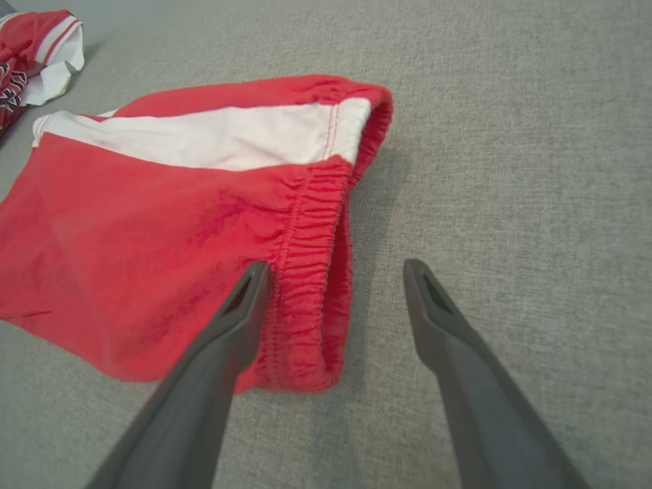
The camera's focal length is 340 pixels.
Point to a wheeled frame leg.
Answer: can't see any wheeled frame leg
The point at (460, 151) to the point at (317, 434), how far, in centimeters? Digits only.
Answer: 12.4
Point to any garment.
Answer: (161, 231)
